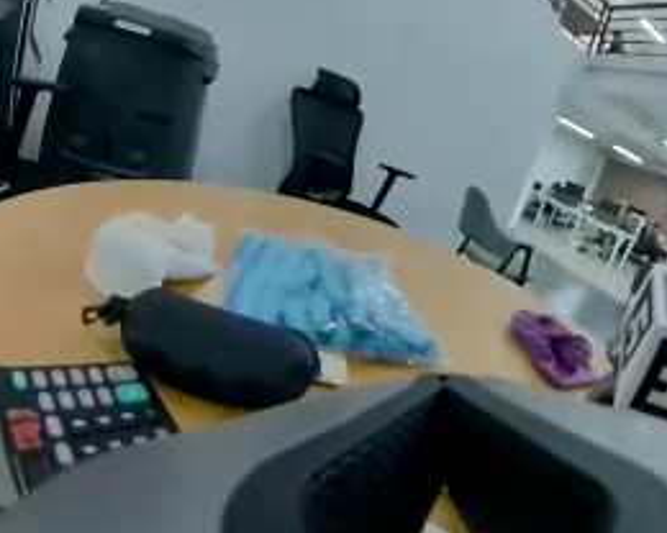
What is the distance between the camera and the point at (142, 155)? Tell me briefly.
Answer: It's 143 centimeters away.
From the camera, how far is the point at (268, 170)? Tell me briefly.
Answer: Estimated at 222 centimeters.
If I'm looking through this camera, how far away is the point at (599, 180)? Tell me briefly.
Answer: Roughly 498 centimeters.
